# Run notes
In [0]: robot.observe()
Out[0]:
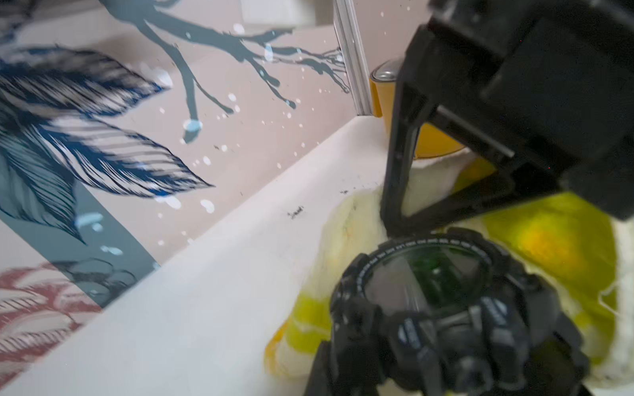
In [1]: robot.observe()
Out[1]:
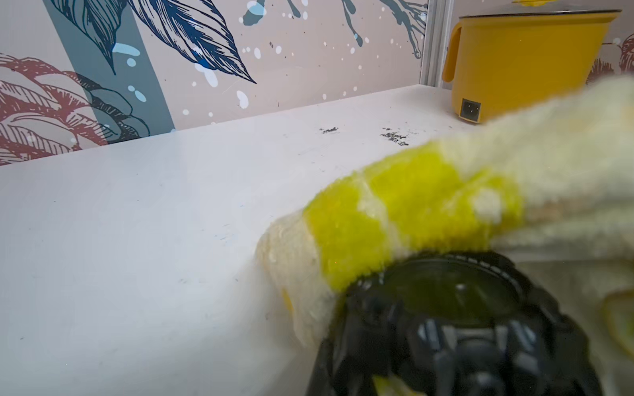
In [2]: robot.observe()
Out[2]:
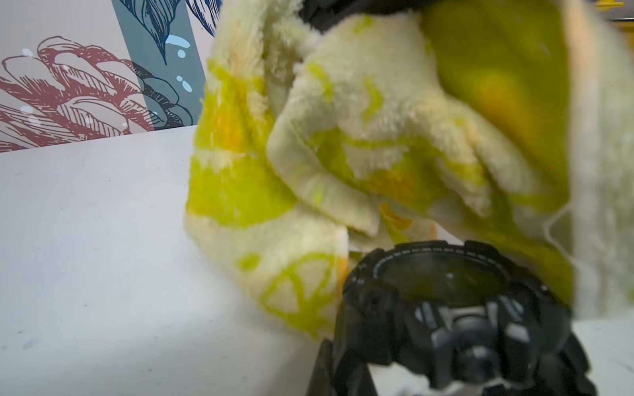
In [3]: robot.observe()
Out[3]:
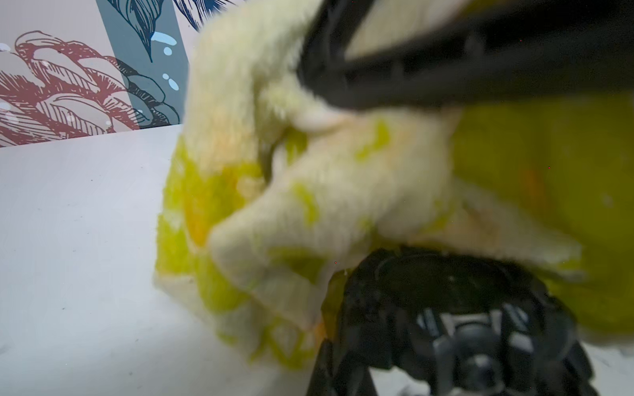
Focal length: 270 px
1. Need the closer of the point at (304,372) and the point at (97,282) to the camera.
The point at (304,372)
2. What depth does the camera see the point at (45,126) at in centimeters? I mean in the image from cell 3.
38.0 cm
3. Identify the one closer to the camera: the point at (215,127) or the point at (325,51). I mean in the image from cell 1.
The point at (215,127)
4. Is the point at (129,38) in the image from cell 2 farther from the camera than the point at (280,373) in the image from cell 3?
Yes
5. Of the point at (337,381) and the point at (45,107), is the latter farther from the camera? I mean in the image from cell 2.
Yes
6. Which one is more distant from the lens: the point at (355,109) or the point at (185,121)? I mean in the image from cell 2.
The point at (185,121)
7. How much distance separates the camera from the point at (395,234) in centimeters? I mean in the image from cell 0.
13.3 cm
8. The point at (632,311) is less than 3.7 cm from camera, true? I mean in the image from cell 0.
No
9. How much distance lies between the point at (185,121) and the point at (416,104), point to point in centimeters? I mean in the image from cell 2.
45.0 cm
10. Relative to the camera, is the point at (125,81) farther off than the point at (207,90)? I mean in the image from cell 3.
Yes
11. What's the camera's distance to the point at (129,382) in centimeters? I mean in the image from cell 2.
12.3 cm
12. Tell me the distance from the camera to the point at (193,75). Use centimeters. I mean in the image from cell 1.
43.4 cm
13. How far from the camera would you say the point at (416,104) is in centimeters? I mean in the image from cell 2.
6.6 cm
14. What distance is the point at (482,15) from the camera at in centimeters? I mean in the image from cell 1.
31.1 cm
